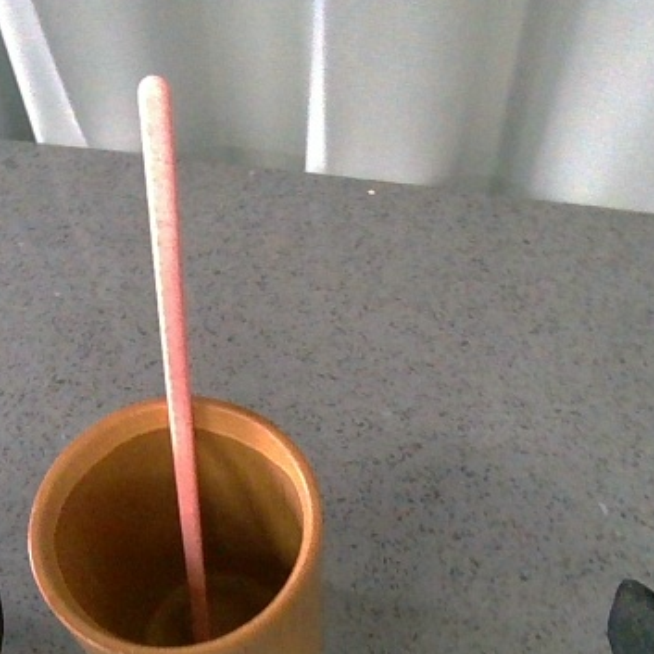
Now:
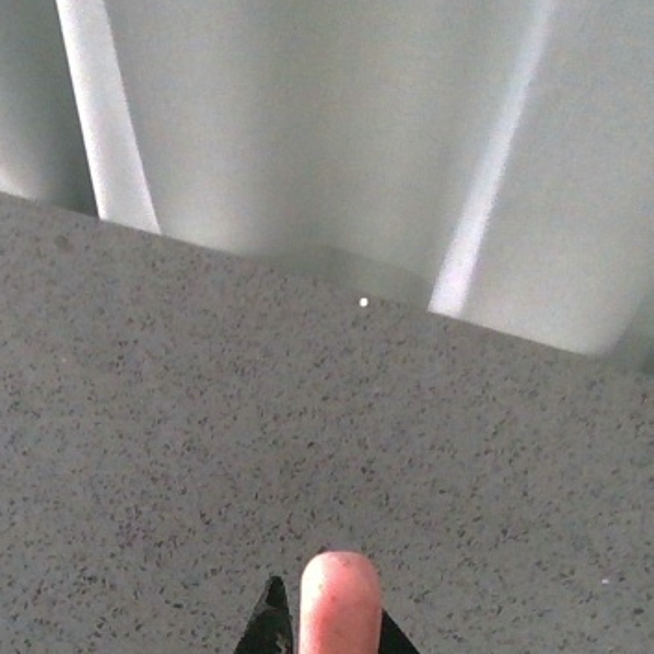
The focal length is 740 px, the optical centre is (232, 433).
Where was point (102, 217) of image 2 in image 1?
[39, 141]
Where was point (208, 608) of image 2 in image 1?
[149, 386]
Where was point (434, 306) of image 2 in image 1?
[307, 169]
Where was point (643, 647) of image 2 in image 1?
[468, 364]
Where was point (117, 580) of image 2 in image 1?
[80, 379]
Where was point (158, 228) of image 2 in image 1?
[85, 142]
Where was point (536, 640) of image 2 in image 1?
[391, 371]
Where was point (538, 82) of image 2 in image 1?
out of view
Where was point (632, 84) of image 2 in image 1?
out of view
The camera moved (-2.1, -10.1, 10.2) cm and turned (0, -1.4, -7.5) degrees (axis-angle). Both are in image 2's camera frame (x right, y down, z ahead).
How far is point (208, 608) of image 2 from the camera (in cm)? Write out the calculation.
Same point in image 1: (149, 386)
Lens distortion: small
Without the rotation = (149, 386) rotated by (0, 1.4, 7.5) degrees = (174, 377)
Disparity in y = 377 - 608 = -231 px
Pixels from centre = 377 - 433 = -56 px
Depth = (focal length · move down - pixels from centre · move ahead) / disparity = (740 · (-10.1) - (-56) · 10.2) / (-231) = (-7474 - (-571.2)) / (-231) = -6902.8 / (-231) = 29.9 cm
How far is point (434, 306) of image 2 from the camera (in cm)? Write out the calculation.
Same point in image 1: (307, 169)
Lens distortion: small
Without the rotation = (307, 169) rotated by (0, 1.4, 7.5) degrees = (359, 181)
Disparity in y = 181 - 306 = -125 px
Pixels from centre = 181 - 433 = -252 px
Depth = (focal length · move down - pixels from centre · move ahead) / disparity = (740 · (-10.1) - (-252) · 10.2) / (-125) = (-7474 - (-2570.4)) / (-125) = -4903.6 / (-125) = 39.2 cm
